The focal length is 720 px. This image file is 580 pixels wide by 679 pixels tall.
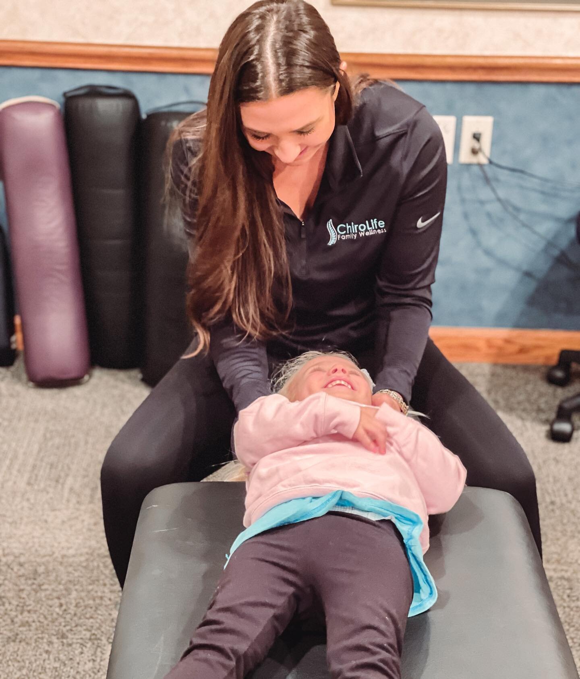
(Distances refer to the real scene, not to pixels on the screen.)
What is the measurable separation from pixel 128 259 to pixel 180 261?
0.68 ft

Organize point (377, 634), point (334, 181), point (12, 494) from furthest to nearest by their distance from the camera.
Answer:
point (12, 494), point (334, 181), point (377, 634)

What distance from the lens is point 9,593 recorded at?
58.4 inches

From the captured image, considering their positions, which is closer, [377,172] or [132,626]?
[132,626]

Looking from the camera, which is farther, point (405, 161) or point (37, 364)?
point (37, 364)

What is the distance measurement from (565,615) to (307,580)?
0.76 meters

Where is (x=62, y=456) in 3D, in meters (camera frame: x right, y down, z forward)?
(-0.60, 0.31, 1.89)

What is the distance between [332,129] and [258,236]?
23cm

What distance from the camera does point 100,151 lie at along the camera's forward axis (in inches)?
80.8

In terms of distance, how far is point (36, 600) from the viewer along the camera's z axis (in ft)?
4.82

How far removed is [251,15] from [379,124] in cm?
31

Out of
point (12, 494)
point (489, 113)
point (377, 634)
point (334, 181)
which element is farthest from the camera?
point (489, 113)

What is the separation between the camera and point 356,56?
6.55 ft

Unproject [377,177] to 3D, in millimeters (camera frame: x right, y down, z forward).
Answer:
(152, -282, 1243)

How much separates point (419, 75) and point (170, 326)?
3.30 feet

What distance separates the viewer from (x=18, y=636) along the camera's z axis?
4.56ft

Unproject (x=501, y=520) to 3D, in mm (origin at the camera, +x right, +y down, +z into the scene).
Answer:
(323, 276, 1093)

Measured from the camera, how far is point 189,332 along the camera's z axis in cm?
207

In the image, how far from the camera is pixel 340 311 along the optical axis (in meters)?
1.38

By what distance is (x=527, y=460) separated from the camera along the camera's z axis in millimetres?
1167

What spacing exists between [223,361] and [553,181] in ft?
4.38

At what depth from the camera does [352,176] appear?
4.08 ft
